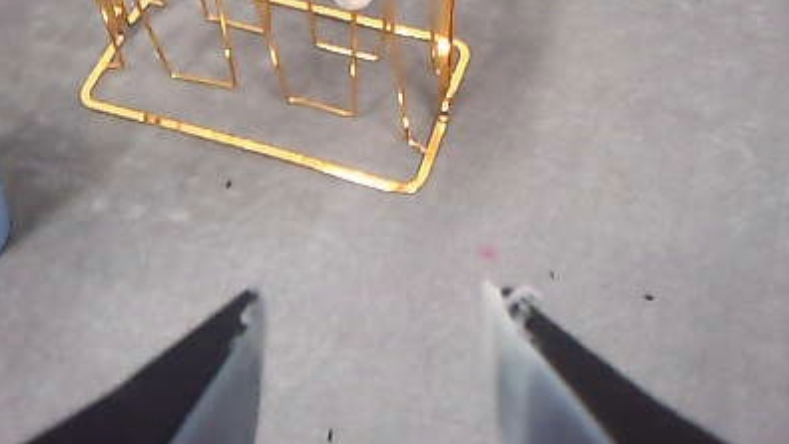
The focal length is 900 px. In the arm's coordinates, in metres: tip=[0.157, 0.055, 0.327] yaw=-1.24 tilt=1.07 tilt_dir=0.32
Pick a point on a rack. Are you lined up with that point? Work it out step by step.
Rack: pixel (413, 186)
Going straight down, the gripper lands: below the picture
Gap right in the picture ≈ 0.020 m
Gap up in the picture ≈ 0.252 m
Picture right, in the arm's axes = (cos(yaw), sin(yaw)) = (cos(-1.24), sin(-1.24)) = (0.325, -0.946)
Picture up, in the arm's axes = (-sin(yaw), cos(yaw)) = (0.946, 0.325)
Move = gap right * picture right + gap up * picture up = 0.020 * (0.325, -0.946) + 0.252 * (0.946, 0.325) = (0.245, 0.063) m
Target = tip + move = (0.157, 0.055) + (0.245, 0.063) = (0.402, 0.118) m
Distance to move = sqrt(0.245^2 + 0.063^2) = 0.253 m
Lined up (within 0.02 m)? 0.253 >= 0.02, so no
